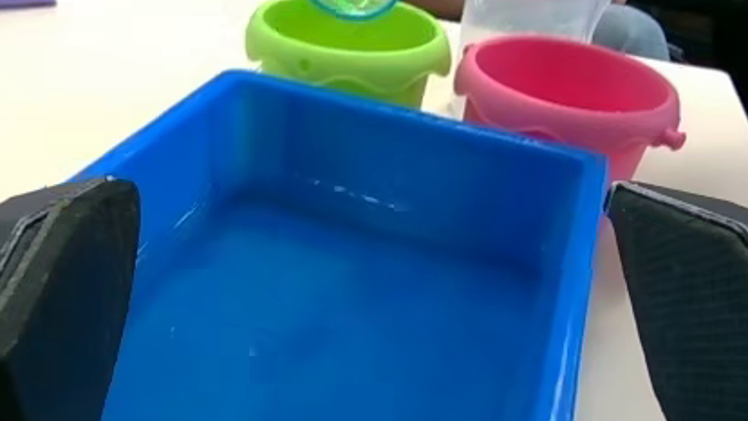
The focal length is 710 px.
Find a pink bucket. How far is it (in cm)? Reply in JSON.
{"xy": [618, 94], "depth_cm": 39.4}
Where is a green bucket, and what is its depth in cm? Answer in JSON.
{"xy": [382, 58], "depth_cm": 36.5}
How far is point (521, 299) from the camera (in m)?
0.339
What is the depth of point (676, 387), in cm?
8.2
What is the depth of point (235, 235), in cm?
36.7
